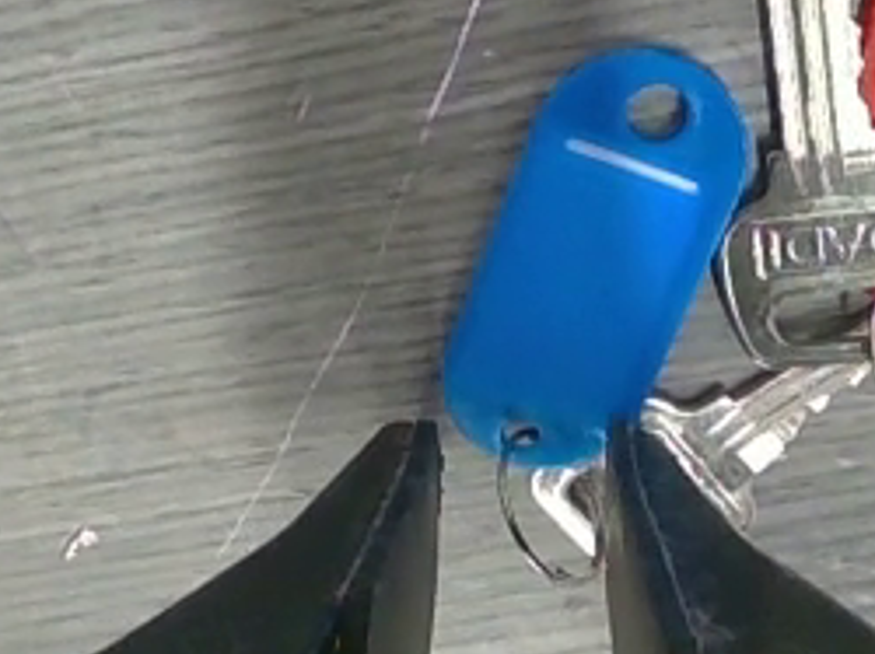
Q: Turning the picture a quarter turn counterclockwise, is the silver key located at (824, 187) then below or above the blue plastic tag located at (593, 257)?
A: Above.
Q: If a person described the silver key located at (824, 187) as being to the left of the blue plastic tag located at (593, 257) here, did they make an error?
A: Yes.
